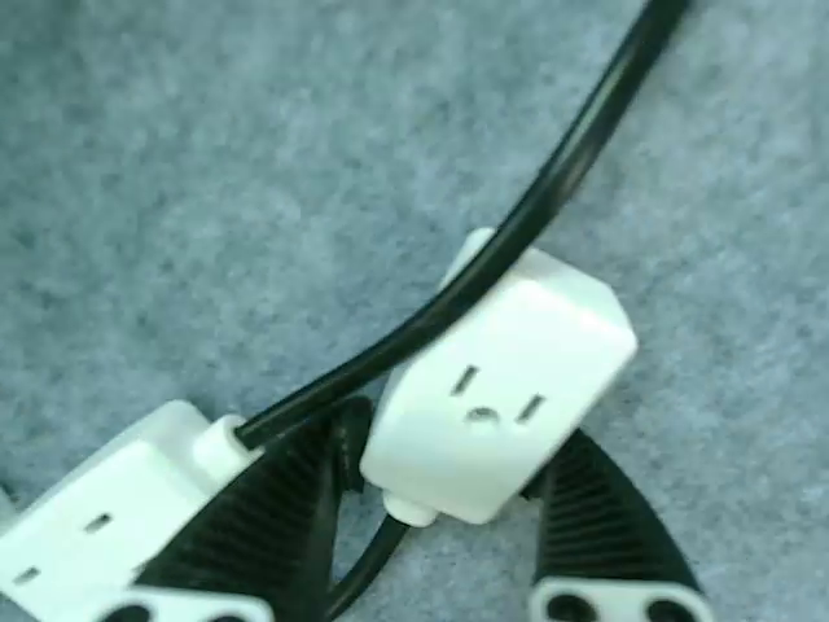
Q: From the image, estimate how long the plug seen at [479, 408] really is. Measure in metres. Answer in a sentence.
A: Taking its longest dimension, the plug seen at [479, 408] measures about 0.067 m.
